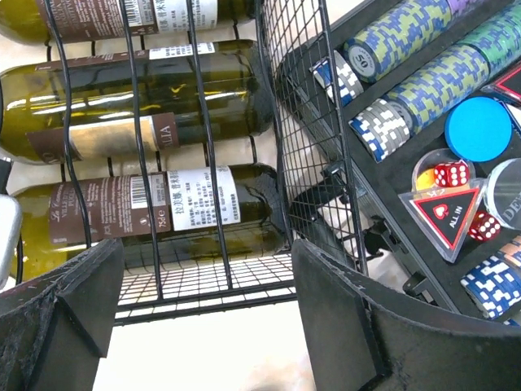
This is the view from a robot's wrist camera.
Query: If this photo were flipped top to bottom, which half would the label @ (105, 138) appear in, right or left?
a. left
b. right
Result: a. left
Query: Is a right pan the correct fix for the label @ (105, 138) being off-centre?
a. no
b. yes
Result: a. no
